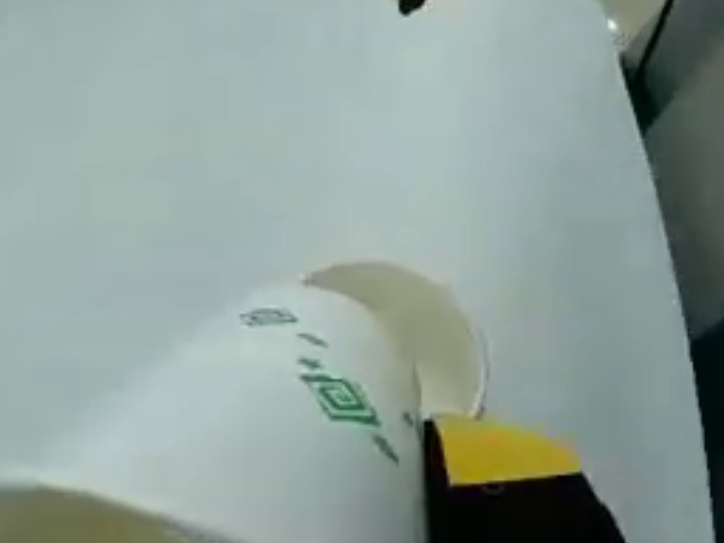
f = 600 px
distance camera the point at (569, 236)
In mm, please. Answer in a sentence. The depth is 303 millimetres.
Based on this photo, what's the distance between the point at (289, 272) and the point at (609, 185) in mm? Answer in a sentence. It comes to 182 millimetres.
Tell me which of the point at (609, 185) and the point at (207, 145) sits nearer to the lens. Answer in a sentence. The nearer one is the point at (609, 185).
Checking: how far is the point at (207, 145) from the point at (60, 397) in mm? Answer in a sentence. That's roughly 183 millimetres.
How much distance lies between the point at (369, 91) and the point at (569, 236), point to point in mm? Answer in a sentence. They're about 156 millimetres apart.
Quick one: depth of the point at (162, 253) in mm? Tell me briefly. 339 millimetres, roughly.
